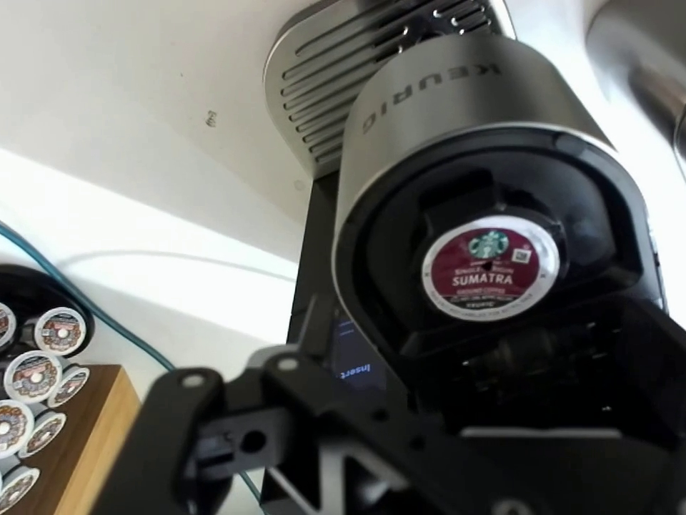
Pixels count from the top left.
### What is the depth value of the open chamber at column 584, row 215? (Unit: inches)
7.4 in

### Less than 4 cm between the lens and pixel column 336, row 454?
No

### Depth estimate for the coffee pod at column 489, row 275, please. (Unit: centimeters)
19.7 cm

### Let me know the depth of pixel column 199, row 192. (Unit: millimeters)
530 mm

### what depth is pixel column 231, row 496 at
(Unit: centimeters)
93.7 cm

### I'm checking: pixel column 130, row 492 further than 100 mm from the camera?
No

